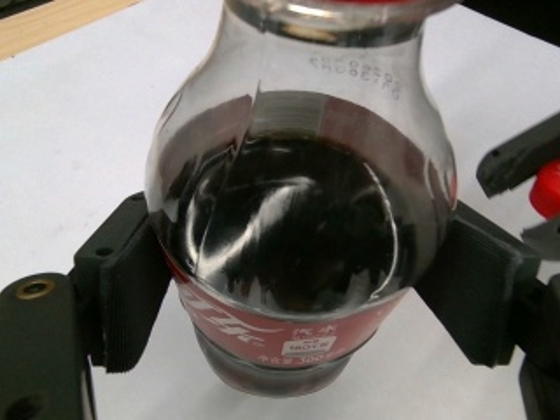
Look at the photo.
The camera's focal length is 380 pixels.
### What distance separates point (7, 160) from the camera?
24.9 centimeters

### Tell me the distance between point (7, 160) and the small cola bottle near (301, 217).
26.4 centimeters

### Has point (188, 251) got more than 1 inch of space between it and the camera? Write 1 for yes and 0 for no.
1

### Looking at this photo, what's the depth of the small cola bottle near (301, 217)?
6.8 centimeters

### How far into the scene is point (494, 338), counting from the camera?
8.1 centimeters

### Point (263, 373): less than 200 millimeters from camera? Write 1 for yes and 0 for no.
1

